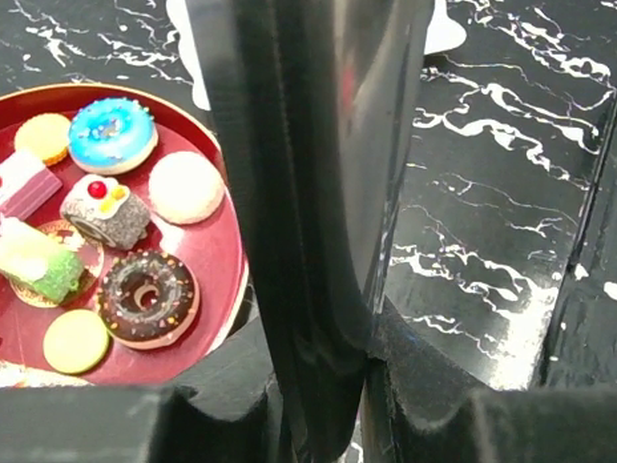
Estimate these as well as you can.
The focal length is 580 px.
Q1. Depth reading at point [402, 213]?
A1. Point [402, 213] sits about 45.7 centimetres away.

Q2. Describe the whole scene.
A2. A round red tray with a gold-coloured rim holds doughnuts, small cakes and round biscuit-like treats on a black surface with white marbling. A tall, shiny dark object fills the middle of the view, with dark gripper parts along the bottom edge.

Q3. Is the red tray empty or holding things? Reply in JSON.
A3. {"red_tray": "holding things"}

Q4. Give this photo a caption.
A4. A red tray of colourful sweet treats sits on a black marbled surface beside a dark, shiny object in the foreground.

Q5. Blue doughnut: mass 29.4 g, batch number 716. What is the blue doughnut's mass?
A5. The blue doughnut's mass is 29.4 g.

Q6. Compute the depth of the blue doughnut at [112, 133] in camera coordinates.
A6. 46.0 centimetres, roughly.

